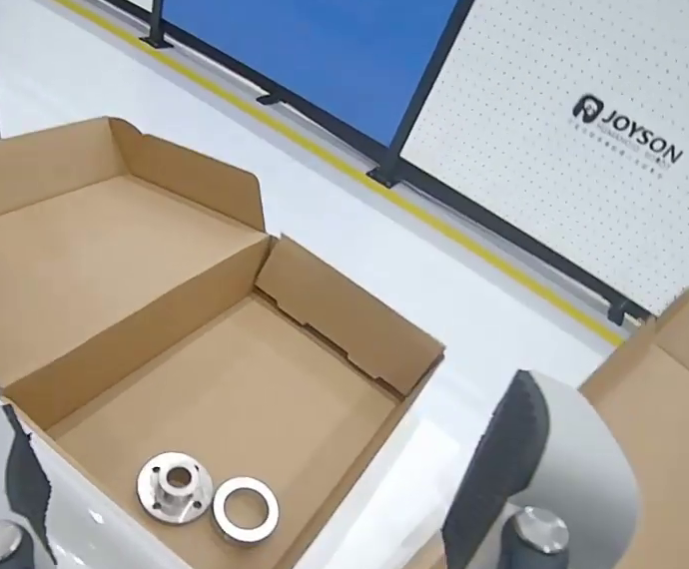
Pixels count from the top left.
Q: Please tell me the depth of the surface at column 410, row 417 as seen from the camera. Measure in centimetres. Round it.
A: ~47 cm
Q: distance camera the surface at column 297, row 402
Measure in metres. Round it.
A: ~0.42 m
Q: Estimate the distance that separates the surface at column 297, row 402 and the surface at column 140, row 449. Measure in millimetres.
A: ~141 mm
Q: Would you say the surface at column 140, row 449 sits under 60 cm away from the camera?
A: yes
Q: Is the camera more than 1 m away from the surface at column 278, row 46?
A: yes
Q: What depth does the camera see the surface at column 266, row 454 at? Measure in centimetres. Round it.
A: ~37 cm
